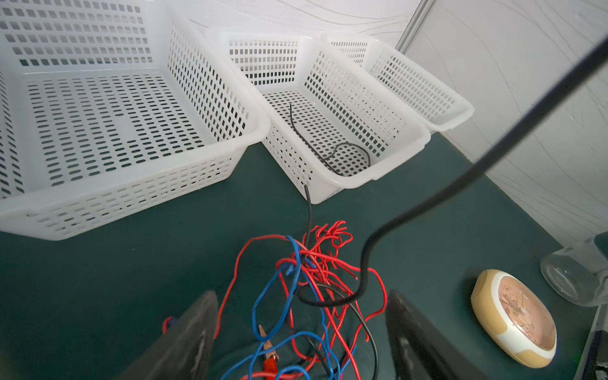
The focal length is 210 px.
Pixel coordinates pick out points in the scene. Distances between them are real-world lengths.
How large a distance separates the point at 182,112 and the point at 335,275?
13.40 inches

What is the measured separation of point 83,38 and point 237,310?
438 millimetres

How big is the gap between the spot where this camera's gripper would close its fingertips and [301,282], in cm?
17.4

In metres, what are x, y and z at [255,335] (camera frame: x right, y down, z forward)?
(-0.045, 0.143, 0.213)

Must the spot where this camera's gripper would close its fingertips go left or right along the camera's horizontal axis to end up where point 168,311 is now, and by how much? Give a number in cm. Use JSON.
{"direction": "left", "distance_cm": 12.7}

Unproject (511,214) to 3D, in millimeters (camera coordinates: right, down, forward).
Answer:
(473, 68, 477)

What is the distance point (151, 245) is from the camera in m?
0.234

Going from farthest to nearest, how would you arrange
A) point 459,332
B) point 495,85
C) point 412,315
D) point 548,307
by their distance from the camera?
point 495,85, point 548,307, point 459,332, point 412,315

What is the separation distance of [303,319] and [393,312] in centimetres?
18.2

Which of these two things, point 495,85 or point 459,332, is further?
point 495,85

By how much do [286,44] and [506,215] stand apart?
0.594 meters

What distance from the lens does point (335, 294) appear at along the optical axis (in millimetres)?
259

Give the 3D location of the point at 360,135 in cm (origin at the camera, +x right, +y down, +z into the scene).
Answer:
(12.6, -9.3, 44.7)

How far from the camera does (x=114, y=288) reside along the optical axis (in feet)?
0.668

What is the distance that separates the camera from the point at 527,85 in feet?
1.658

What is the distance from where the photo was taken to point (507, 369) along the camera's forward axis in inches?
10.59

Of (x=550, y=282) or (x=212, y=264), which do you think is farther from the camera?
(x=550, y=282)

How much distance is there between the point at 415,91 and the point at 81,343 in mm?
752

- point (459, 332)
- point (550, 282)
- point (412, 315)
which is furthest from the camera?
point (550, 282)

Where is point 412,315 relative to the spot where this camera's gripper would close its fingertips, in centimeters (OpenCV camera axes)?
(3.9, -0.8, -2.1)

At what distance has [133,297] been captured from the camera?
20.4 centimetres

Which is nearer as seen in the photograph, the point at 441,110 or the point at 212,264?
the point at 212,264

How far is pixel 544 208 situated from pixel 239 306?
0.727 meters

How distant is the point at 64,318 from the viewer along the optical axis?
0.598 feet

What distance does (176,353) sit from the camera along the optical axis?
2.54 inches

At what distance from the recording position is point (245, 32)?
1.276 ft

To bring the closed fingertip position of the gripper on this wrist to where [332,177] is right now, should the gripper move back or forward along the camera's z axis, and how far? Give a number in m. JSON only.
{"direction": "forward", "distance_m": 0.134}
